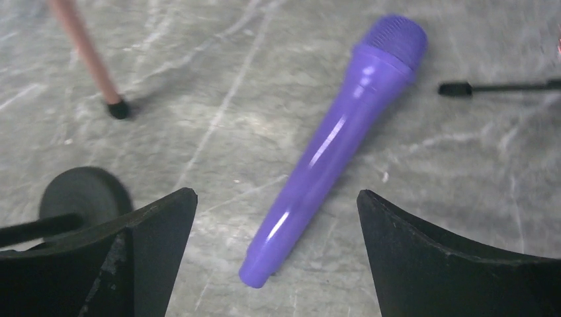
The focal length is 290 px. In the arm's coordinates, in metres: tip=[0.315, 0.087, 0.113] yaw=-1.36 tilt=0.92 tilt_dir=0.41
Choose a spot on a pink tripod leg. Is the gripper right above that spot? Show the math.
Pink tripod leg: at (75, 28)
Where the gripper would land: (302, 184)
Offset right in the picture ≈ -0.141 m
Offset up in the picture ≈ 0.106 m
Picture right, in the arm's axes = (cos(yaw), sin(yaw)) = (cos(-1.36), sin(-1.36)) = (0.209, -0.978)
Picture up, in the arm's axes = (-sin(yaw), cos(yaw)) = (0.978, 0.209)
Move = offset right * picture right + offset up * picture up = -0.141 * (0.209, -0.978) + 0.106 * (0.978, 0.209) = (0.074, 0.160) m
Goal = tip + move = (0.315, 0.087) + (0.074, 0.160) = (0.389, 0.247) m
Length of the move = sqrt(0.074^2 + 0.160^2) = 0.176 m
Lined up (within 0.02 m)? 0.176 >= 0.02, so no
